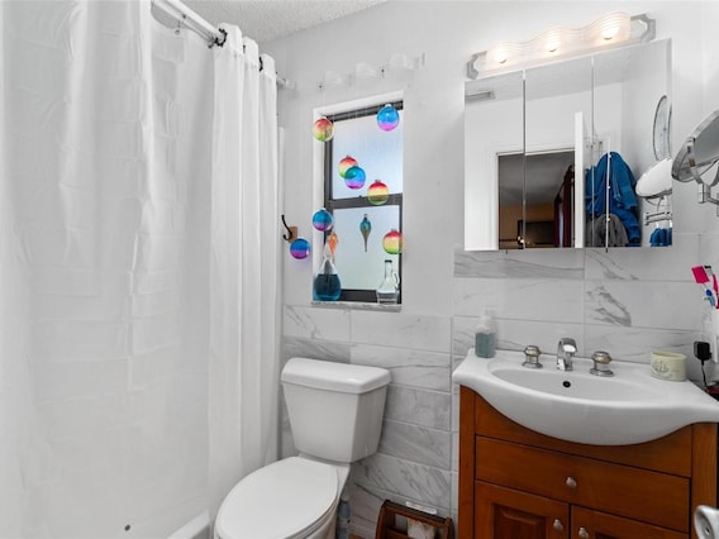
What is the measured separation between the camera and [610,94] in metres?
1.28

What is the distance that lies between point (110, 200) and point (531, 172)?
4.55 feet

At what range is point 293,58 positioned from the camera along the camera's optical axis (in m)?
1.94

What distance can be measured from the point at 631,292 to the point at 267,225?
4.68 ft

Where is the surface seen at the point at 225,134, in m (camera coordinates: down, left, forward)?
(-0.52, 0.52, 1.49)

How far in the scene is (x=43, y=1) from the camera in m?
1.00

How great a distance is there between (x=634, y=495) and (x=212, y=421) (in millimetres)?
1357

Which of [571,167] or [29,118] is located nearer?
[29,118]

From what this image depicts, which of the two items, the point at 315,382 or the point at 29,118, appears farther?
the point at 315,382

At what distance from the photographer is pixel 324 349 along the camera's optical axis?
5.94 feet

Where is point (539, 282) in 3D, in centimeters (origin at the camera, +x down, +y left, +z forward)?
(5, -65, 141)

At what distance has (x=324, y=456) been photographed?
1556mm

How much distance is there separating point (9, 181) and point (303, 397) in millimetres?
1161

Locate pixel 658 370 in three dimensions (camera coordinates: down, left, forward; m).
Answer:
(0.30, -0.90, 1.17)

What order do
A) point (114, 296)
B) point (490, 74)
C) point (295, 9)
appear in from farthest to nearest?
point (295, 9) → point (490, 74) → point (114, 296)

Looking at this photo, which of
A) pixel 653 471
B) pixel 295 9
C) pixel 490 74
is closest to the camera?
pixel 653 471

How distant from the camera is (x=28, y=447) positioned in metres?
1.02

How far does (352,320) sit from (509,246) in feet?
2.43

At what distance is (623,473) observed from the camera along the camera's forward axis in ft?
3.33

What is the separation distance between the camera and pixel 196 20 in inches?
54.6

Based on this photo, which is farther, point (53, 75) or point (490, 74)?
point (490, 74)

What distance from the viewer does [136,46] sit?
116 cm

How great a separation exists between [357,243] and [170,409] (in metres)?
1.06
